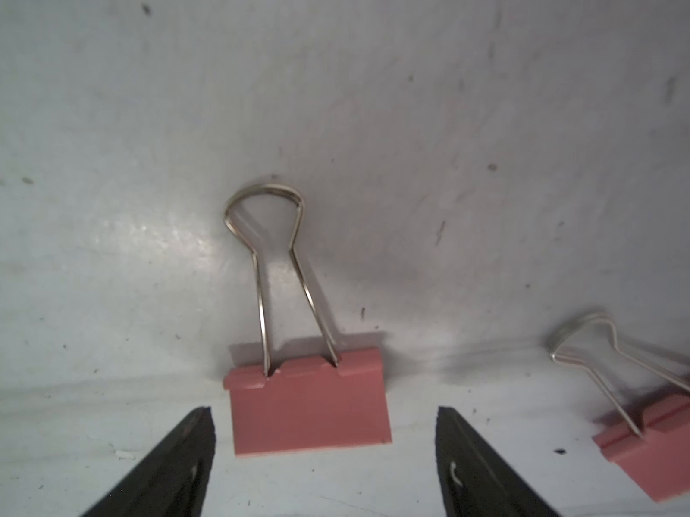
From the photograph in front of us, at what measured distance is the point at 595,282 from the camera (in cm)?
8.4

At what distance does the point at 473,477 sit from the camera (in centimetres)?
7.5

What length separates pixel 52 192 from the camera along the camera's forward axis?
0.064 m

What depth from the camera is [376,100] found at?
6.0cm

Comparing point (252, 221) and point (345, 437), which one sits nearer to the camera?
point (252, 221)

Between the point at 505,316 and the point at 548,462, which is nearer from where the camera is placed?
the point at 505,316

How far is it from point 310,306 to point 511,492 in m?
0.060

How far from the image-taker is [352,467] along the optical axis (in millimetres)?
126

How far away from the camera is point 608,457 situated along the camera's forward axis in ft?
0.373

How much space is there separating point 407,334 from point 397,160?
49mm

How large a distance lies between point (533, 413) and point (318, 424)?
8.0 cm

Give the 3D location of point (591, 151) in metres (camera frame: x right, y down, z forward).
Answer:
(0.054, -0.022, 0.068)

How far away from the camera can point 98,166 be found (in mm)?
62

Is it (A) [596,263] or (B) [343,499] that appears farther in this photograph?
(B) [343,499]

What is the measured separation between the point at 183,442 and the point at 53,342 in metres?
0.054

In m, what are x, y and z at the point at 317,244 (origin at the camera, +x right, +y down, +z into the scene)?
(-0.007, -0.003, 0.074)

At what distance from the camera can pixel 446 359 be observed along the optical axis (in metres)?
0.096
